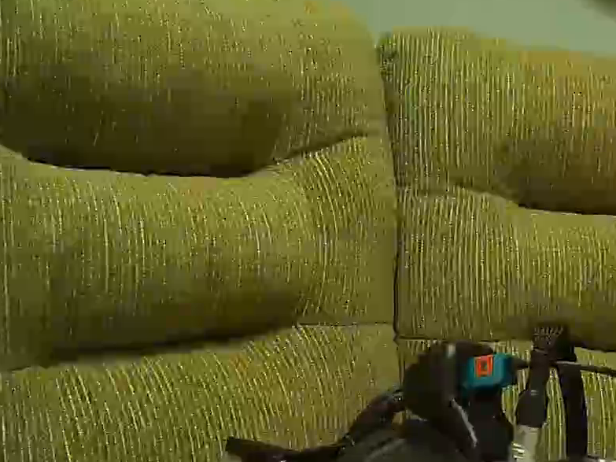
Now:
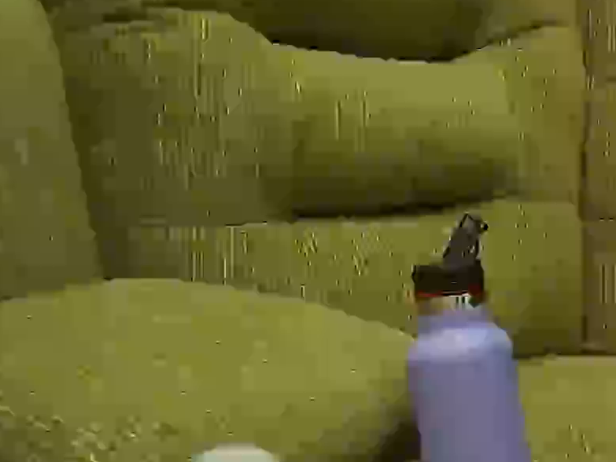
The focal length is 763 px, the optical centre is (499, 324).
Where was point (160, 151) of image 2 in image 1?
out of view
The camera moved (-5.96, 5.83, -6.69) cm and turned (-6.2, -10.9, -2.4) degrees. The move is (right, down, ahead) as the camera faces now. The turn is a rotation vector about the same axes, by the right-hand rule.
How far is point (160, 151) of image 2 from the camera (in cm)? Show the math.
Same point in image 1: out of view, so can't triangulate
Depth by eye ~ 75.1 cm
